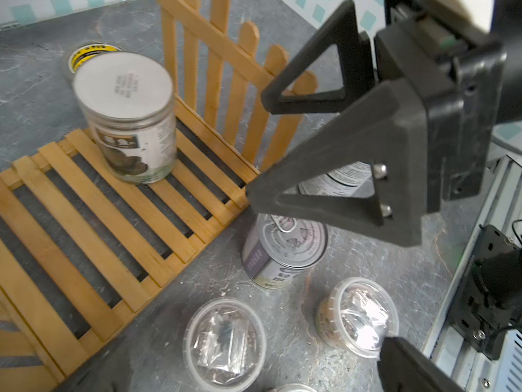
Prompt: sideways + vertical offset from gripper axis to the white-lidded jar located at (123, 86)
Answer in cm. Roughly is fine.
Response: left by 12 centimetres, then up by 7 centimetres

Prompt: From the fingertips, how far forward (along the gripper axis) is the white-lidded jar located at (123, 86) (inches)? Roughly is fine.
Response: 8 inches

